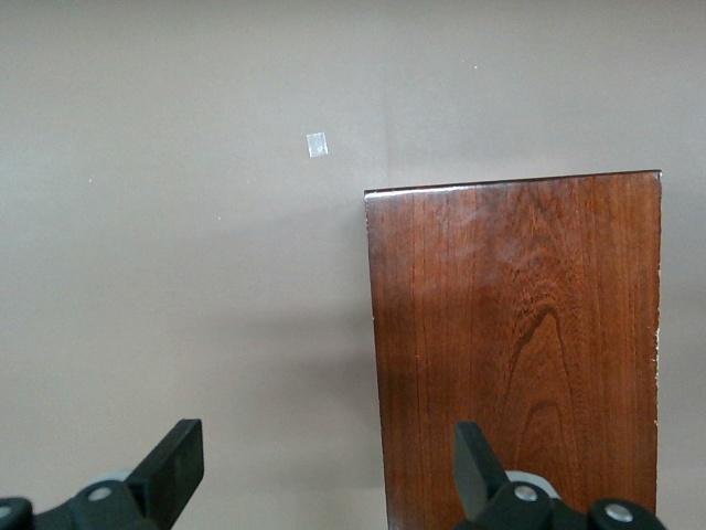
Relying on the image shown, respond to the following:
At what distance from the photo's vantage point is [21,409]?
62.2 centimetres

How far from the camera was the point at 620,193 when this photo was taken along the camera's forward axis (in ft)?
1.197

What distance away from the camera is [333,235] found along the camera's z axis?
584 mm

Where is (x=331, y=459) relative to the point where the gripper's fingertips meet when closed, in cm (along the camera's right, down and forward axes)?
(-2.6, 21.6, 45.9)

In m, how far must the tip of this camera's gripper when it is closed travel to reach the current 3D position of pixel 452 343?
0.241

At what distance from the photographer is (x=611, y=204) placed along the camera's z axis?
366 mm

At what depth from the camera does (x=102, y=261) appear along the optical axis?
0.593m

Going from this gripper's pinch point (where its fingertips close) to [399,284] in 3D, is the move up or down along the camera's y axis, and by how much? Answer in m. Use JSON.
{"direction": "up", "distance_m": 0.049}

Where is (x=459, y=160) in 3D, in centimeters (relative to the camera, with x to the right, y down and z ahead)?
(13.7, -14.5, 56.9)

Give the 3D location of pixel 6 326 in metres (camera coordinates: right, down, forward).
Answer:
(-0.502, 0.081, 0.607)

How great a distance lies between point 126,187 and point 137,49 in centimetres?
18.0

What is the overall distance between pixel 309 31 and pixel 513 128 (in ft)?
0.968

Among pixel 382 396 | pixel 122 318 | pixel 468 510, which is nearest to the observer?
pixel 468 510

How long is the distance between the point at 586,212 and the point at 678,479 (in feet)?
1.682

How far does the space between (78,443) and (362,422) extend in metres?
0.422

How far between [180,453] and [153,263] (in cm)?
51.7

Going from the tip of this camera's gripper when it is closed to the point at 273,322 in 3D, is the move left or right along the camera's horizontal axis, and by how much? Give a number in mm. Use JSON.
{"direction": "left", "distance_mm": 107}

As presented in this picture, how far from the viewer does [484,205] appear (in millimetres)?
368

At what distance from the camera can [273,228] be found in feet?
1.914

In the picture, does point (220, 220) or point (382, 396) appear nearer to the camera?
point (382, 396)

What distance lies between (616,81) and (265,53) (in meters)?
0.459

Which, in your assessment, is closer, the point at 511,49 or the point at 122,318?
the point at 511,49

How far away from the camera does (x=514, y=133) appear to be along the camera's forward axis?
0.563 meters

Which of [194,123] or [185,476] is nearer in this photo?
[185,476]

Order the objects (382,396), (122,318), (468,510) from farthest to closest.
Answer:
(122,318) → (382,396) → (468,510)

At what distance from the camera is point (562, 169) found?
1.865 feet

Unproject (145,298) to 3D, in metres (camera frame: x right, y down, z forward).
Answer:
(-0.297, 0.041, 0.599)
